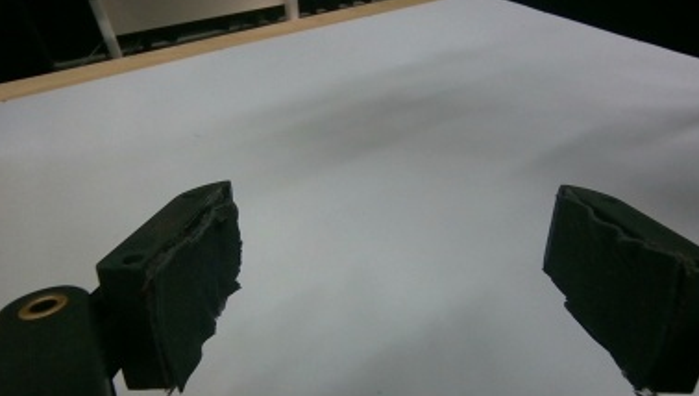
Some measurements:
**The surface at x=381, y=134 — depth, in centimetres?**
It's about 31 cm away.

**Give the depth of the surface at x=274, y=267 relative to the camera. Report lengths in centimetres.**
The surface at x=274, y=267 sits about 22 cm away.

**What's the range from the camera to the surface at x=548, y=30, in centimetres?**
48 cm or so.

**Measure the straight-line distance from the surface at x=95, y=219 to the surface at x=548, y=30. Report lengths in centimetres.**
My estimate is 51 cm.

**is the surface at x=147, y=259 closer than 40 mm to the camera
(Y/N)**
N

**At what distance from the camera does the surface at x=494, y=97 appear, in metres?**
Depth: 0.36 m.

